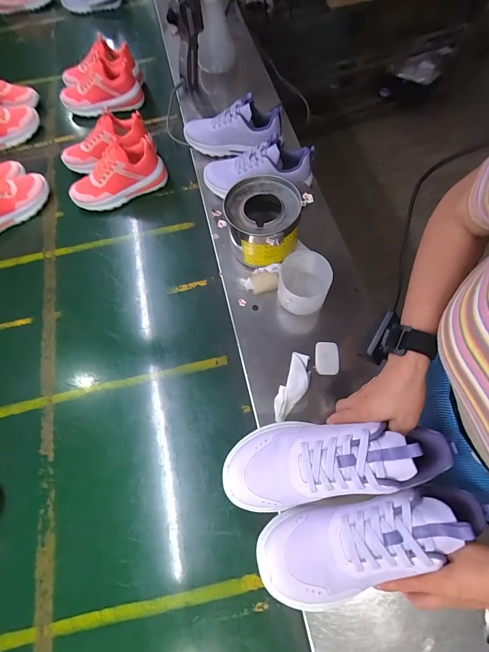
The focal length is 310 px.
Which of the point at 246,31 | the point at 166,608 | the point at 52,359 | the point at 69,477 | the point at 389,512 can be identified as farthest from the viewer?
the point at 246,31

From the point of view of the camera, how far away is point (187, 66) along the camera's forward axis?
881 mm

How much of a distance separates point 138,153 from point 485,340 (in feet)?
2.58

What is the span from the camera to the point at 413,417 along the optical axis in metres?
0.35

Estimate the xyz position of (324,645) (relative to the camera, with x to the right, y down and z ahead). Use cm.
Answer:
(10.5, 42.3, 41.6)

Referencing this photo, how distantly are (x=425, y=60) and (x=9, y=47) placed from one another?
5.735 feet

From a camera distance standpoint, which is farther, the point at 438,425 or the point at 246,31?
the point at 246,31

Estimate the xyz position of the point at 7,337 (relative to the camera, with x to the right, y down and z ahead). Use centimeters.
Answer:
(-49.3, 2.4, 65.3)

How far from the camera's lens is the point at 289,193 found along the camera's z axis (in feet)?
1.92

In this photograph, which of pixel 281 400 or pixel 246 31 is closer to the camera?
pixel 281 400

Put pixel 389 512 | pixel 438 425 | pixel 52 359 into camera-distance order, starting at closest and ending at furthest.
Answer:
1. pixel 389 512
2. pixel 438 425
3. pixel 52 359

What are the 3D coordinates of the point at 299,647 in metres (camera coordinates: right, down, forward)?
(0.075, 0.442, 0.431)

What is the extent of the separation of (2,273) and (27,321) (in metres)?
0.15

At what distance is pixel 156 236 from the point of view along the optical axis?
72.7cm

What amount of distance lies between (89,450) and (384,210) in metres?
1.56

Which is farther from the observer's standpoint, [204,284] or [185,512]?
[204,284]

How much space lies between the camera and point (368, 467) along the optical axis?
334 mm

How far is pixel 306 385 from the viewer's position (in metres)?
0.54

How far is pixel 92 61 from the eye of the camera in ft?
2.76

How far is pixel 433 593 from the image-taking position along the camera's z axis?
331 mm

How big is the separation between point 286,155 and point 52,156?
2.046 feet

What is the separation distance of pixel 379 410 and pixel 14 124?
1109 mm

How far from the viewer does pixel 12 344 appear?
0.65 metres
